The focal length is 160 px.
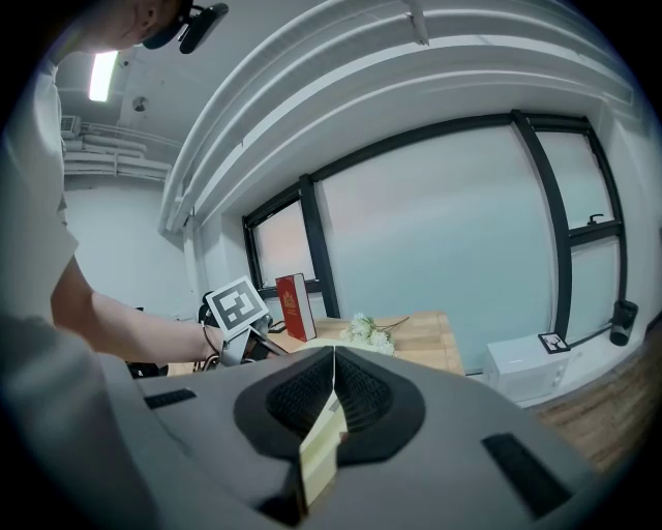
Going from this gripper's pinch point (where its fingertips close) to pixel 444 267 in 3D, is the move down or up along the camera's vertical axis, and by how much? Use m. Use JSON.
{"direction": "up", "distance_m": 0.061}

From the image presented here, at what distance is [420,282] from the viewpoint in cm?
91.9

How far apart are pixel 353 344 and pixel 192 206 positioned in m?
1.995

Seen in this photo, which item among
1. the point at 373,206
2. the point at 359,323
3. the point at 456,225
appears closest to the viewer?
the point at 359,323

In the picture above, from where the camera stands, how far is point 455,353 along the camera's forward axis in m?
0.297

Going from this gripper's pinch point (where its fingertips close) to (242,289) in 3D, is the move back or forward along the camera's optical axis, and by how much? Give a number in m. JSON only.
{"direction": "forward", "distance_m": 0.087}

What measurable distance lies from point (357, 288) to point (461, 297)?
2.305 feet

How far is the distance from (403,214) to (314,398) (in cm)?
105.2

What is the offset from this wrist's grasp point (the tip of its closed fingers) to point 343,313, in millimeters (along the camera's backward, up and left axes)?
(-1110, -300, -94)

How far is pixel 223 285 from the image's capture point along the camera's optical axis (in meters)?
1.476

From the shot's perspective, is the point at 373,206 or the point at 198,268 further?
the point at 198,268

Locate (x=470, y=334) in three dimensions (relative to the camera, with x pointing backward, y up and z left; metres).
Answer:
(-0.778, -0.429, -0.891)

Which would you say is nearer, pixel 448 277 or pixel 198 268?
pixel 448 277

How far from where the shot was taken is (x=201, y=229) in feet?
5.682

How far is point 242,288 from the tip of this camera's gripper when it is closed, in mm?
147

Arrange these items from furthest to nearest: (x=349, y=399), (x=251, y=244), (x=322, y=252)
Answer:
(x=251, y=244)
(x=322, y=252)
(x=349, y=399)

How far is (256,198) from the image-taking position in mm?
1314

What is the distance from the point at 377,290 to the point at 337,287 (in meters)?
0.308

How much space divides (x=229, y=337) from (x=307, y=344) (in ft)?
1.467

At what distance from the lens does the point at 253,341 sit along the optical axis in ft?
0.601

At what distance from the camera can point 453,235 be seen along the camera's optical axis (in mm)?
791

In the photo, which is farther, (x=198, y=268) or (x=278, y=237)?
(x=198, y=268)

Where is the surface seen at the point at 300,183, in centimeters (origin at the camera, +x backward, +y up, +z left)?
(-117.1, 69.4, 26.5)

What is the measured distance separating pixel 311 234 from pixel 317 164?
1.779ft

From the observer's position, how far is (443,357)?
0.301m

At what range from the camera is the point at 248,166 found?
109.7 centimetres

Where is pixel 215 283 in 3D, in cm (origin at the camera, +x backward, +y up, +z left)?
(-160.6, -17.0, 139.5)
